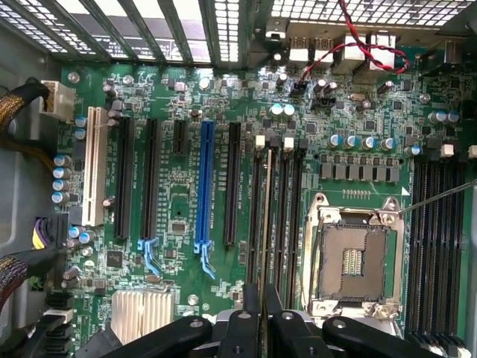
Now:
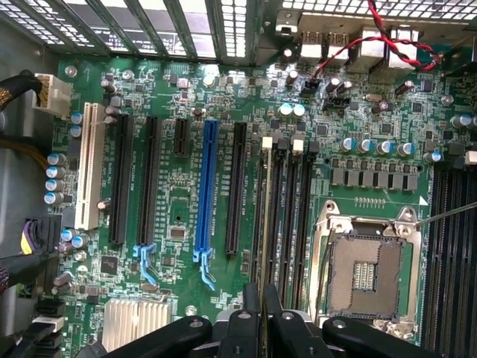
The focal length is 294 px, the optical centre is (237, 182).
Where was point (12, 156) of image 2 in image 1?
[21, 159]
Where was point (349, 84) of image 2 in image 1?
[335, 85]
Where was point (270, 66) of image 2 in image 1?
[261, 69]
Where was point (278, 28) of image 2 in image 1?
[268, 35]
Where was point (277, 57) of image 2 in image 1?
[268, 61]
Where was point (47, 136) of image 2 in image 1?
[52, 139]
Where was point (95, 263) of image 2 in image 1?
[101, 258]
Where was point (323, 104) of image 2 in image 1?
[311, 104]
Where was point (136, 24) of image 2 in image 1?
[135, 32]
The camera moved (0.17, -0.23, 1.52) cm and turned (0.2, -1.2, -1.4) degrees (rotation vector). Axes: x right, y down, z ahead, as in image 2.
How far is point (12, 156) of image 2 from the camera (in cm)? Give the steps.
Match in image 1: (21, 159)
Lens distortion: small
With the camera's turn undone = (21, 159) rotated by (-0.2, 1.2, 1.4) degrees = (31, 155)
Disparity in x = 31 - 12 = 19 px
Pixels from centre = 31 - 237 = -206 px
Depth = (focal length * move right - pixels from centre * move ahead) / disparity = (294 * 0.17 - (-206) * 1.52) / 19 = (49.98 - (-313.12)) / 19 = 363.1 / 19 = 19.1 cm
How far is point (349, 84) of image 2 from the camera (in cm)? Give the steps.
Match in image 1: (335, 85)
Lens distortion: small
With the camera's turn undone = (335, 85) rotated by (-0.2, 1.2, 1.4) degrees = (344, 88)
Disparity in x = 344 - 349 = -5 px, too small to triangulate
Depth: about 19.7 cm
